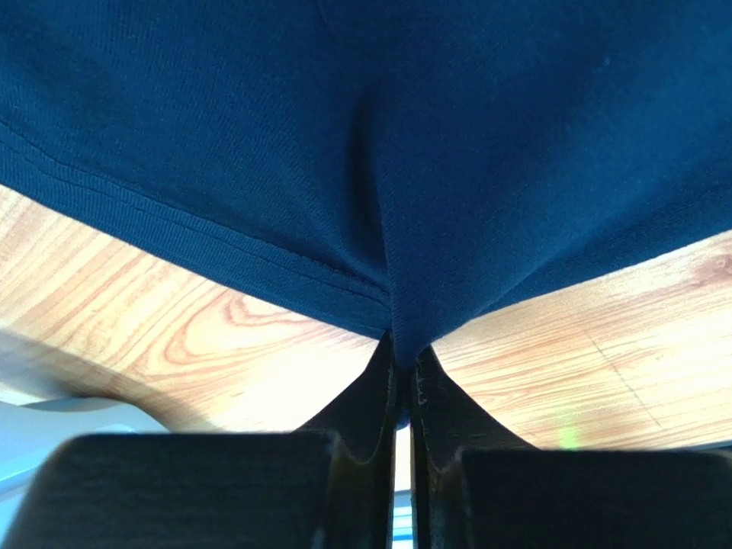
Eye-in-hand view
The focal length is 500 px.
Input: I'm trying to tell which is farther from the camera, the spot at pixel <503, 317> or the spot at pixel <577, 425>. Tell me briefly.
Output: That would be the spot at pixel <577, 425>.
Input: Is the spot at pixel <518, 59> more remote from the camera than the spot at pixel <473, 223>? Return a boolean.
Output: false
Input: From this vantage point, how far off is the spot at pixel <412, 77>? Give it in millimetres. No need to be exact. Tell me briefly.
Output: About 85 mm.
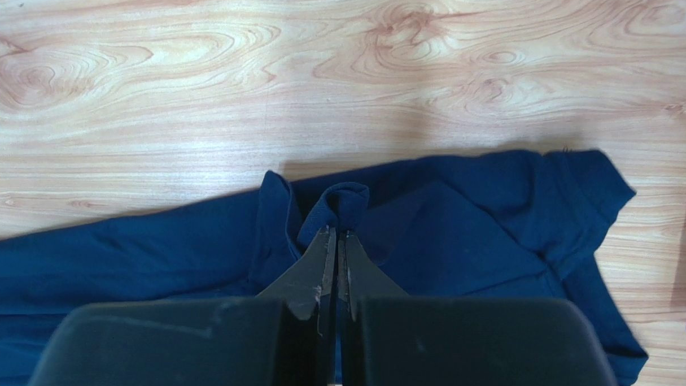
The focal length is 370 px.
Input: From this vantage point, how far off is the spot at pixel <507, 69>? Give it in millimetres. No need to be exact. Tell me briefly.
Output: About 201 mm.
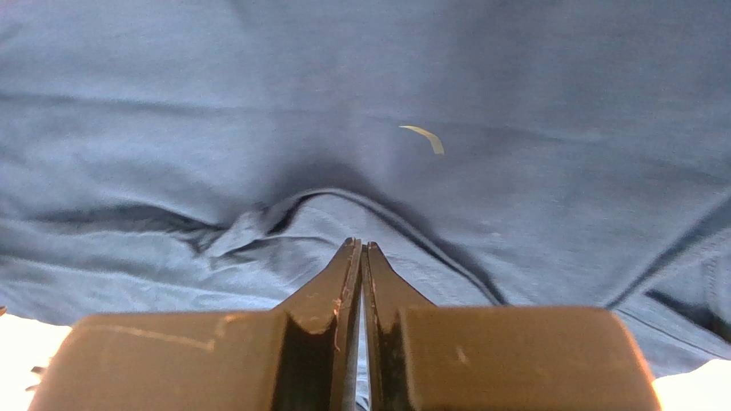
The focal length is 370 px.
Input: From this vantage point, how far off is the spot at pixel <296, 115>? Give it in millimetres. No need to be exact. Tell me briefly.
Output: About 149 mm.
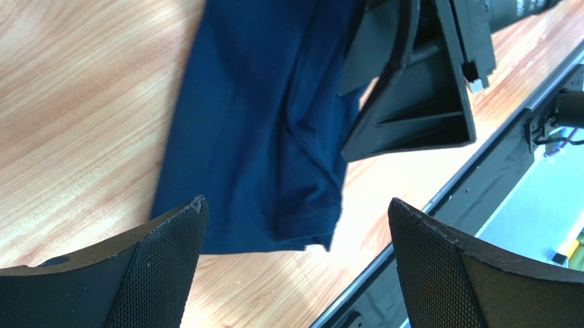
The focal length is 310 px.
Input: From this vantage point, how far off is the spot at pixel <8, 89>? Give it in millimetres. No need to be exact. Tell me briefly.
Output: About 170 mm.
